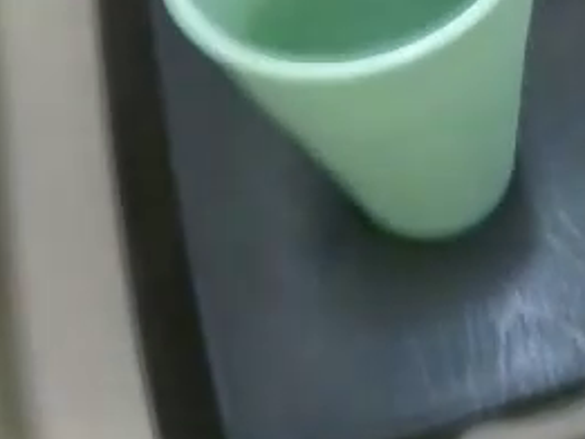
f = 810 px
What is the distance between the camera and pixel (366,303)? 12.1 inches
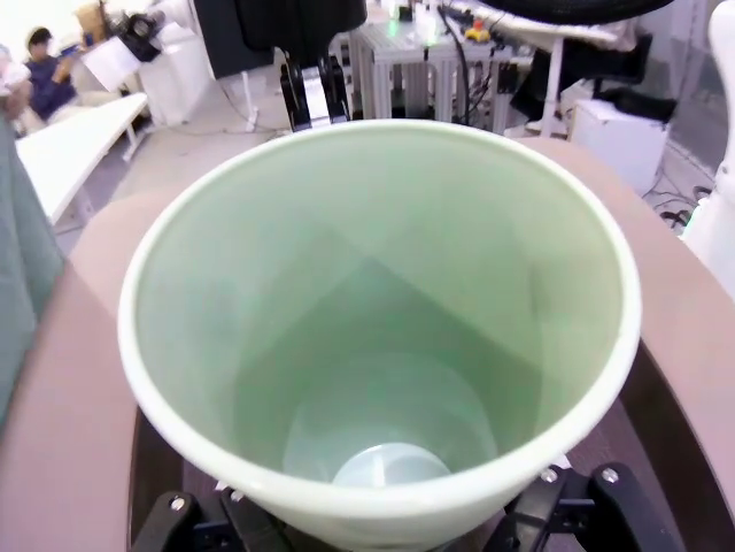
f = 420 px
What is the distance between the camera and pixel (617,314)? 2.5 inches
